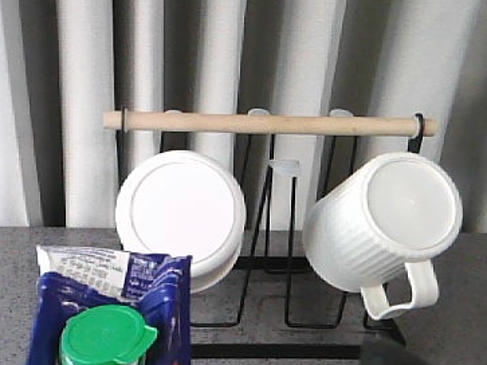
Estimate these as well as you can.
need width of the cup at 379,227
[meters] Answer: It's about 0.11 m across.
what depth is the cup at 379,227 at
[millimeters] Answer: 423 mm.
